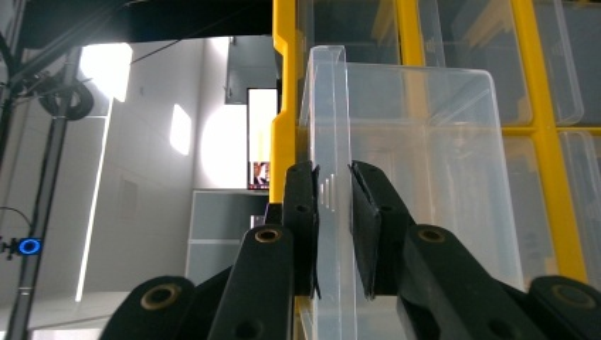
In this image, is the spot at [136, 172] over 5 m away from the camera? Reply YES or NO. NO
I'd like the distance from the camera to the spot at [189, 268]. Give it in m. 2.226
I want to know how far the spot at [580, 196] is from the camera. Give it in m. 0.210
